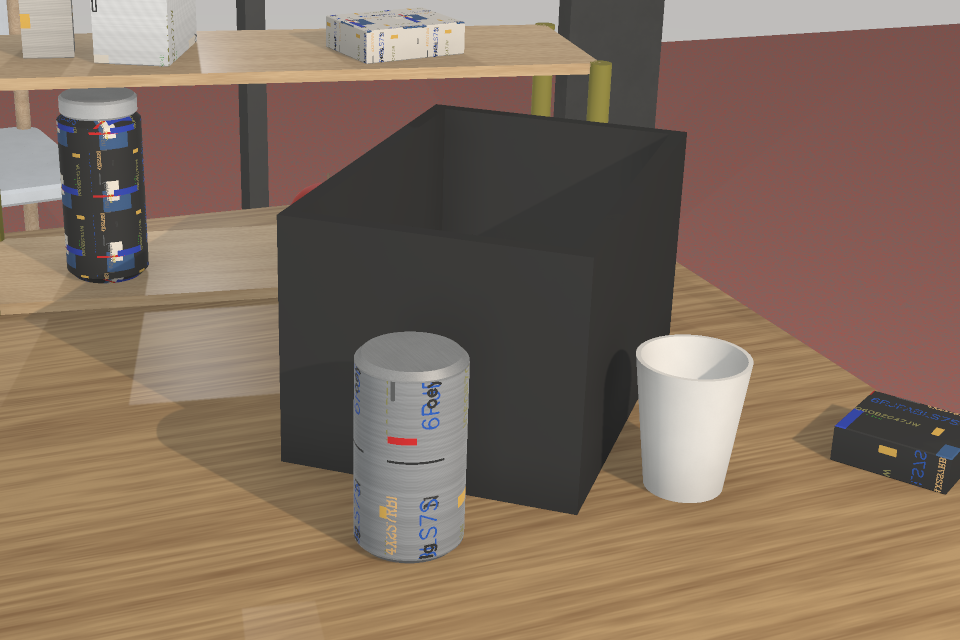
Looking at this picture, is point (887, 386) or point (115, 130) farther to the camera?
point (887, 386)

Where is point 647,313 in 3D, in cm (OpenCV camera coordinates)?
(12.0, -0.5, 109.2)

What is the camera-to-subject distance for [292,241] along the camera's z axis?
93.8 centimetres

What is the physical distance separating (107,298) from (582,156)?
40.0 centimetres

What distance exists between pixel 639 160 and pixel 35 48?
48.5 cm

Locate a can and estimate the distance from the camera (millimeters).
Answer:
(410, 445), 853 millimeters

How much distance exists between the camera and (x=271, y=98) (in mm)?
5199

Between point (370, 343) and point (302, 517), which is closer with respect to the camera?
point (370, 343)

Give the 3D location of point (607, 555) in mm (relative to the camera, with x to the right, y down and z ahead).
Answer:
(76, 139, 903)

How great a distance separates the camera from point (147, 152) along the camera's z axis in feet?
14.927

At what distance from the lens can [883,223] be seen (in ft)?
13.621

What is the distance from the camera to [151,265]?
4.273 feet

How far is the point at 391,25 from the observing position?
1.243 meters

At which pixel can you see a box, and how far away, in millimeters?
(901, 441), 997 millimeters

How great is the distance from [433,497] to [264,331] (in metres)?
0.372

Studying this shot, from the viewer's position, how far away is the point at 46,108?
498.0cm

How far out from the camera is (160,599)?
84.3cm

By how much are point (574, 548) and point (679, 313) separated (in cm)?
39.8

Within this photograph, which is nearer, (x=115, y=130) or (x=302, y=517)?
(x=302, y=517)
